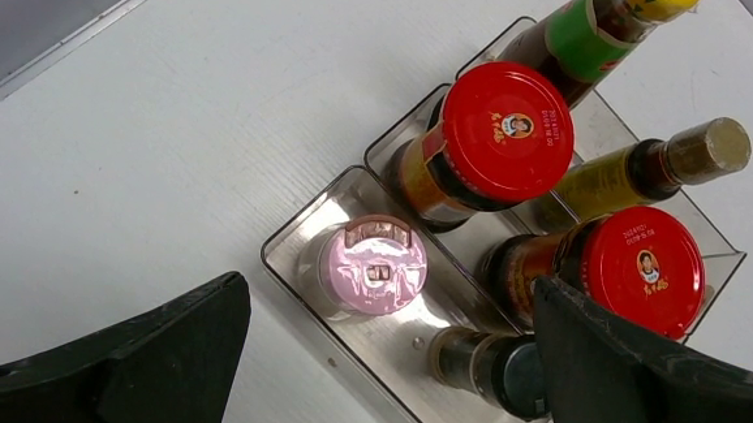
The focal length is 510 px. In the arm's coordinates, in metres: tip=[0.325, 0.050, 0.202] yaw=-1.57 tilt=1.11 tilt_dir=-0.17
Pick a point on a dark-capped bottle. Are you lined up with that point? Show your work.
Dark-capped bottle: at (502, 366)
Where the gripper would land if lowered straight down: (334, 299)
Error right in the picture ≈ 0.081 m
Error up in the picture ≈ -0.030 m
Picture right, in the arm's axes = (cos(yaw), sin(yaw)) = (cos(-1.57), sin(-1.57)) = (0.001, -1.000)
Picture up, in the arm's axes = (-sin(yaw), cos(yaw)) = (1.000, 0.001)
Move = error right · picture right + error up · picture up = 0.081 · (0.001, -1.000) + (-0.030) · (1.000, 0.001) = (-0.030, -0.081) m
New position = tip + move = (0.325, 0.050) + (-0.030, -0.081) = (0.295, -0.031) m
Length of the move = √((-0.030)² + (-0.081)²) = 0.086 m
Lined up (within 0.02 m)? 0.086 ≥ 0.02, so no
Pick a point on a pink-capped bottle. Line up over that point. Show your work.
Pink-capped bottle: at (374, 268)
Where the gripper would land if lowered straight down: (334, 299)
Error right in the picture ≈ 0.017 m
Error up in the picture ≈ 0.014 m
Picture right, in the arm's axes = (cos(yaw), sin(yaw)) = (cos(-1.57), sin(-1.57)) = (0.001, -1.000)
Picture up, in the arm's axes = (-sin(yaw), cos(yaw)) = (1.000, 0.001)
Move = error right · picture right + error up · picture up = 0.017 · (0.001, -1.000) + 0.014 · (1.000, 0.001) = (0.014, -0.017) m
New position = tip + move = (0.325, 0.050) + (0.014, -0.017) = (0.339, 0.033) m
Length of the move = √(0.014² + (-0.017)²) = 0.022 m
Lined up already (within 0.02 m)? 0.022 ≥ 0.02, so no
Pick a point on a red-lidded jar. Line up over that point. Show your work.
Red-lidded jar: at (502, 134)
Where the gripper would land if lowered straight down: (334, 299)
Error right in the picture ≈ 0.067 m
Error up in the picture ≈ 0.074 m
Picture right, in the arm's axes = (cos(yaw), sin(yaw)) = (cos(-1.57), sin(-1.57)) = (0.001, -1.000)
Picture up, in the arm's axes = (-sin(yaw), cos(yaw)) = (1.000, 0.001)
Move = error right · picture right + error up · picture up = 0.067 · (0.001, -1.000) + 0.074 · (1.000, 0.001) = (0.074, -0.067) m
New position = tip + move = (0.325, 0.050) + (0.074, -0.067) = (0.399, -0.017) m
Length of the move = √(0.074² + (-0.067)²) = 0.100 m
Lined up already (within 0.02 m)? 0.100 ≥ 0.02, so no
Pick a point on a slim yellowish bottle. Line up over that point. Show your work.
Slim yellowish bottle: at (650, 165)
Where the gripper would land if lowered straight down: (334, 299)
Error right in the picture ≈ 0.166 m
Error up in the picture ≈ 0.075 m
Picture right, in the arm's axes = (cos(yaw), sin(yaw)) = (cos(-1.57), sin(-1.57)) = (0.001, -1.000)
Picture up, in the arm's axes = (-sin(yaw), cos(yaw)) = (1.000, 0.001)
Move = error right · picture right + error up · picture up = 0.166 · (0.001, -1.000) + 0.075 · (1.000, 0.001) = (0.075, -0.166) m
New position = tip + move = (0.325, 0.050) + (0.075, -0.166) = (0.400, -0.116) m
Length of the move = √(0.075² + (-0.166)²) = 0.182 m
Lined up already (within 0.02 m)? 0.182 ≥ 0.02, so no
